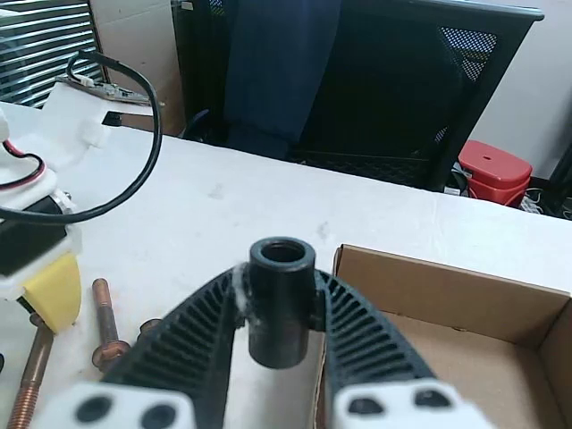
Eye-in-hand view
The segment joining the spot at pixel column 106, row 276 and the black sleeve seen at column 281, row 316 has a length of 21.4 centimetres.
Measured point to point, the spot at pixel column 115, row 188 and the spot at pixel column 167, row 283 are 14.3 centimetres apart.
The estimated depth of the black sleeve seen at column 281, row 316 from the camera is 11.9 centimetres.
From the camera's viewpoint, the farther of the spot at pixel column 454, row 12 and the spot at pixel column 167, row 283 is the spot at pixel column 454, row 12.
